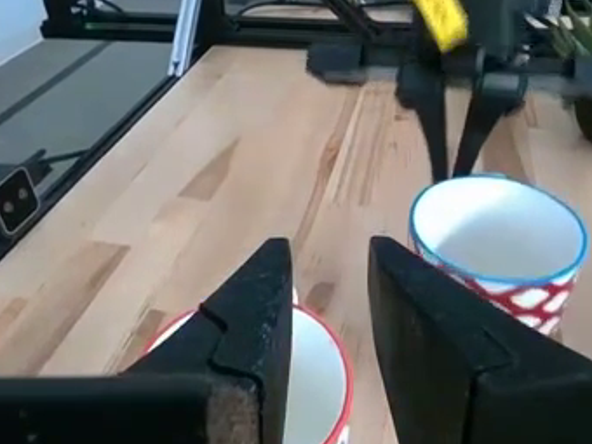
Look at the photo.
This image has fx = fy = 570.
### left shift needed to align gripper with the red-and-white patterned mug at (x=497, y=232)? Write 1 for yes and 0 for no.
0

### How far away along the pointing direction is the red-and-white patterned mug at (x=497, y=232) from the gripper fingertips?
16.7 cm

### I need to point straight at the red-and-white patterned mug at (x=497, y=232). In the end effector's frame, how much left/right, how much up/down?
right: 10.2 cm, down: 7.9 cm

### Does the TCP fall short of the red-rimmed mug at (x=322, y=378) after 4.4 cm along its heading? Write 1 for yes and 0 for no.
1

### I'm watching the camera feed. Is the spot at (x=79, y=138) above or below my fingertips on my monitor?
above

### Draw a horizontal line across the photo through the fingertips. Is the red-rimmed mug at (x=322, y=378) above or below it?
below

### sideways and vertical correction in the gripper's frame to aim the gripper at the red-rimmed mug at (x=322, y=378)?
right: 0.5 cm, down: 9.5 cm

